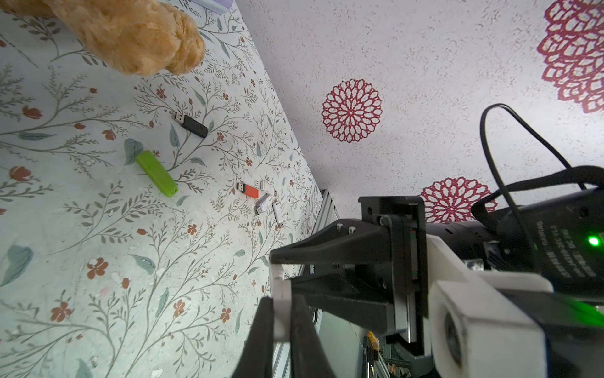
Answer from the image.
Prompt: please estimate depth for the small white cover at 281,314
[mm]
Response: Looks like 79 millimetres.

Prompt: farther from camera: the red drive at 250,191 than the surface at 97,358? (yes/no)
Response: Yes

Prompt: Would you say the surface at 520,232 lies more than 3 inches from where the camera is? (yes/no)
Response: Yes

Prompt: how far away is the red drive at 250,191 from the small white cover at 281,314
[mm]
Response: Roughly 345 millimetres in a straight line.

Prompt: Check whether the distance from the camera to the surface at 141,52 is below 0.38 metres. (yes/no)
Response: Yes

